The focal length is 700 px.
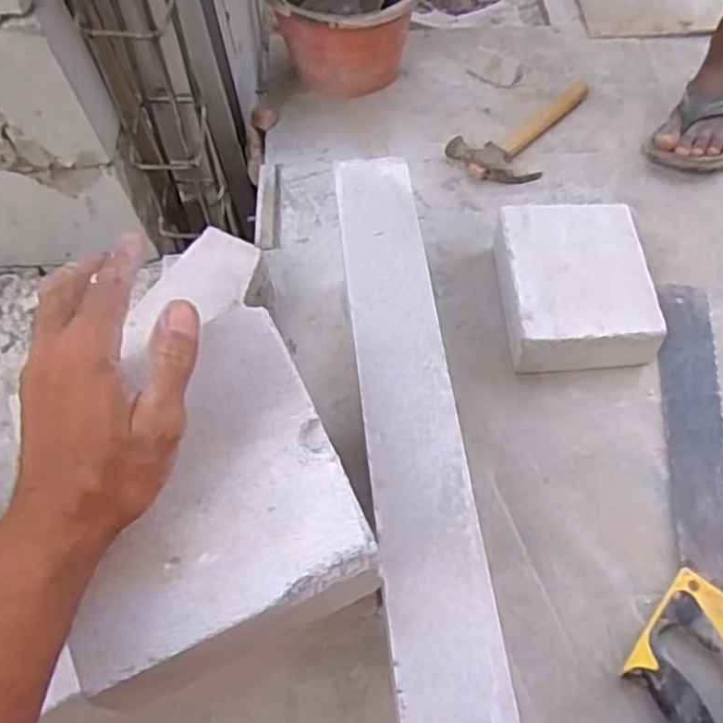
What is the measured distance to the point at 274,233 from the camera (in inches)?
35.56

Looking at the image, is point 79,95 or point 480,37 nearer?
point 79,95

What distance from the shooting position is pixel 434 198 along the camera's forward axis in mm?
928

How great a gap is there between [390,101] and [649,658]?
79.3cm

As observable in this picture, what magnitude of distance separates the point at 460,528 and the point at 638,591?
261 millimetres

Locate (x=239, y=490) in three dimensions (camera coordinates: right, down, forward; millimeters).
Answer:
(-69, 74, 411)

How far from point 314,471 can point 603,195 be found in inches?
26.59

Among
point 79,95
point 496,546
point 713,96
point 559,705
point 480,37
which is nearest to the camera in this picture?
point 559,705

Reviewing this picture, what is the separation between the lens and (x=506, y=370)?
2.552ft

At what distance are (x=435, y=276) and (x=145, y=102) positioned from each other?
40.0 cm

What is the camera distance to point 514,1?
3.916 feet

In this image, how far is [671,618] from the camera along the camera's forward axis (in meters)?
0.62

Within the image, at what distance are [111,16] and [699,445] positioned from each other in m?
0.76

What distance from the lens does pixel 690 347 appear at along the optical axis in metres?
0.79

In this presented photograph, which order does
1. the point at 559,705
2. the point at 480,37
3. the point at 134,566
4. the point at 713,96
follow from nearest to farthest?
the point at 134,566, the point at 559,705, the point at 713,96, the point at 480,37

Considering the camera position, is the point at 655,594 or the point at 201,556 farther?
the point at 655,594

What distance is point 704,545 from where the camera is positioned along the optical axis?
0.66m

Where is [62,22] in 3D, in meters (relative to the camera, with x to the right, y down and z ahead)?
(-0.295, -0.337, 0.722)

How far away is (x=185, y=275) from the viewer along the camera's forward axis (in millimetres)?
769

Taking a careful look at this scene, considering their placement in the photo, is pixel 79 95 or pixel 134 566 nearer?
pixel 134 566

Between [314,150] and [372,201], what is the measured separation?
1.125ft

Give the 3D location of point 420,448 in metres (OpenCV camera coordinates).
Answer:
(0.046, 0.067, 0.539)

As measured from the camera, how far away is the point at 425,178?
3.101 feet
